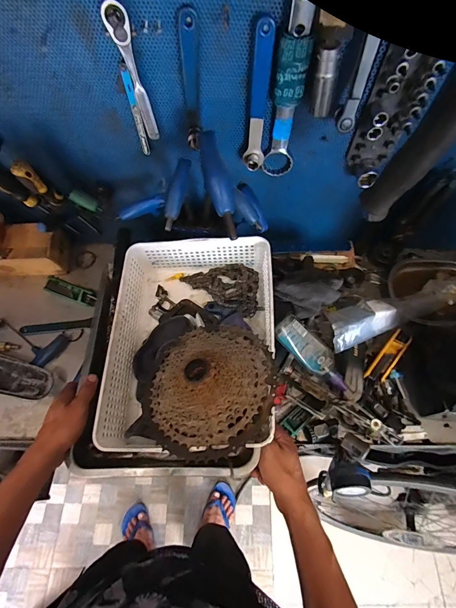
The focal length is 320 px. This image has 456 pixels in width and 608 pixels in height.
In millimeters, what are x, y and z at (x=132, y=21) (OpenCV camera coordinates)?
(-110, -326, 373)

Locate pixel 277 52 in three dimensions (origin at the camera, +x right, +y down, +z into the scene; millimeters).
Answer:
(59, -301, 389)

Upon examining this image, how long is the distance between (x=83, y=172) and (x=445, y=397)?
0.716 metres

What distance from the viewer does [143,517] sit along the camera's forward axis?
1.187m

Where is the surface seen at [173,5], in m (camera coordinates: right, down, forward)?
(-0.062, -0.339, 0.367)

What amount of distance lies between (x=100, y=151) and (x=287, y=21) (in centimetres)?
32.6

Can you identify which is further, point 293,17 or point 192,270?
point 192,270

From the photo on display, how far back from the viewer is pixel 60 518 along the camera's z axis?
1206 millimetres

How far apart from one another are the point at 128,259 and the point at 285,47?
369 mm

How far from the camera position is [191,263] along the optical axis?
1.963 feet

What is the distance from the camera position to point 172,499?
1231mm

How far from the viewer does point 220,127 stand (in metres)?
0.491

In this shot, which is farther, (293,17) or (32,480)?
(32,480)

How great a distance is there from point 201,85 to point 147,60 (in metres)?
0.073

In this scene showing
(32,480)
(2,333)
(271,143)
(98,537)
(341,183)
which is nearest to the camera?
(32,480)

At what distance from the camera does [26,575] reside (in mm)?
1132

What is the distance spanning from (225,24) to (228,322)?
37.9 cm

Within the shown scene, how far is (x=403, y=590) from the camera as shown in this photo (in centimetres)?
112.8

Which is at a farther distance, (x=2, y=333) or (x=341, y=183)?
(x=2, y=333)

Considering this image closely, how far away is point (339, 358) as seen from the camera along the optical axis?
624mm

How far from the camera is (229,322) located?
1.643 feet

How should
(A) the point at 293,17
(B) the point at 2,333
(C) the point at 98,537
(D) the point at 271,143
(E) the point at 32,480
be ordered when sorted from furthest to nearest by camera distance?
1. (C) the point at 98,537
2. (B) the point at 2,333
3. (D) the point at 271,143
4. (E) the point at 32,480
5. (A) the point at 293,17

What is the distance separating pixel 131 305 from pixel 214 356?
203 millimetres
